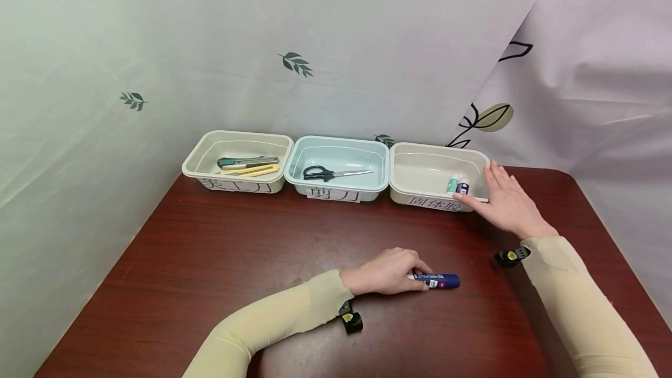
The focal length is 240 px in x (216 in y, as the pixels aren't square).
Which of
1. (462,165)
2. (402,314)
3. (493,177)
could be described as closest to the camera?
(402,314)

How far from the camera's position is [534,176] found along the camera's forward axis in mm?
621

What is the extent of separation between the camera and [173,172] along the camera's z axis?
1.910 feet

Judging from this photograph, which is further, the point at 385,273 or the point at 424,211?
the point at 424,211

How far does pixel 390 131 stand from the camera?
588 millimetres

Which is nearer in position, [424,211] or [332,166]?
[424,211]

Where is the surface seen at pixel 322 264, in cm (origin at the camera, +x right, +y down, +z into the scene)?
(-3.6, 16.4, 47.6)

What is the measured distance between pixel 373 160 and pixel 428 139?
0.466ft

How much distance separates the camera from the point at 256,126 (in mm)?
612

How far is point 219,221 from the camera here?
0.529 metres

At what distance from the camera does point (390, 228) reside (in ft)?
1.716

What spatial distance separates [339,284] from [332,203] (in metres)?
0.242

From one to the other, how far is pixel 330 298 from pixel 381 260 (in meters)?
0.105

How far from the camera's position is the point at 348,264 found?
47.8 cm

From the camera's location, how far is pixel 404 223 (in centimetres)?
53.0

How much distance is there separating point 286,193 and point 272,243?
0.458ft

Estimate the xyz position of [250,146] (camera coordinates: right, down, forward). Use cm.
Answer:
(-23.8, -12.7, 63.6)

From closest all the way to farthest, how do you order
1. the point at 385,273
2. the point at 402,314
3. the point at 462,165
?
the point at 385,273 < the point at 402,314 < the point at 462,165

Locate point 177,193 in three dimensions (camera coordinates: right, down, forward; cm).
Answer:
(-39.1, 0.9, 57.5)

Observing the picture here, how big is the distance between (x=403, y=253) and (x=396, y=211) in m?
0.156

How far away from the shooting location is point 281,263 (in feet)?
1.558

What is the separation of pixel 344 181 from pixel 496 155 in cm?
39.3

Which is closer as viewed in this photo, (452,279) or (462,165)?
(452,279)
